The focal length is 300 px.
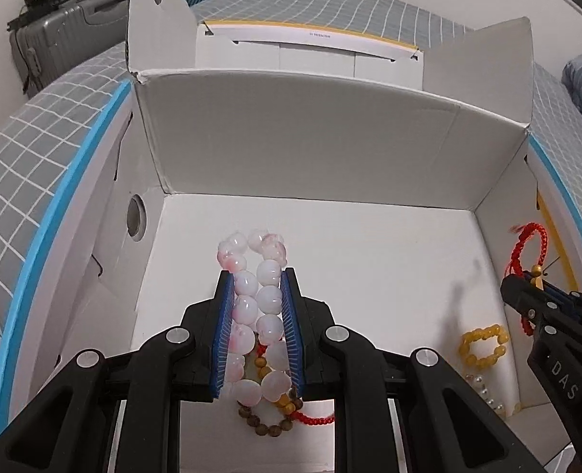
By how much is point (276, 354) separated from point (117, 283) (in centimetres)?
11.5

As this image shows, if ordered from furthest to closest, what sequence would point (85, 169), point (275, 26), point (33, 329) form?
1. point (275, 26)
2. point (85, 169)
3. point (33, 329)

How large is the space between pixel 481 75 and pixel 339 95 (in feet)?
0.72

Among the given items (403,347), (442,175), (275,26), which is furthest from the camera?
(275,26)

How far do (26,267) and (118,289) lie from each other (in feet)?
0.27

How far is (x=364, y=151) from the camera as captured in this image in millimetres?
216

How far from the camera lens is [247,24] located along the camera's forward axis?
1.070ft

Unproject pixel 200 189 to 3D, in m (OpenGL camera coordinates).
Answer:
(-0.078, 0.040, -0.243)

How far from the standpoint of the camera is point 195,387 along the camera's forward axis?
6.5 cm

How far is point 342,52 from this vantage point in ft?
1.16

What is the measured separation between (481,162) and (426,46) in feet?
2.26

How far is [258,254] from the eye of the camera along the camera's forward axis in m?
0.13

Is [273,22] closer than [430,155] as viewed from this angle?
No

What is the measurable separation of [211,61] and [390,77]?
0.854ft

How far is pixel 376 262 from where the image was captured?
23.5cm

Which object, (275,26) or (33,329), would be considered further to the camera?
(275,26)

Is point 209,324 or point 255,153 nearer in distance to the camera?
point 209,324

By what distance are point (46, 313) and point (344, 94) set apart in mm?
204

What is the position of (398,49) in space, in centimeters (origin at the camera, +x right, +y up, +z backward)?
(17.2, 27.4, -35.7)

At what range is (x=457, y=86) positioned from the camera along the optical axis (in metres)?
0.29

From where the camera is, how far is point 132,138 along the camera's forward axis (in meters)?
0.16

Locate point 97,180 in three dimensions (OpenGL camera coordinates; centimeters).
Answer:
(-9.7, 2.7, -12.3)

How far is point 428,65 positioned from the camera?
355 mm
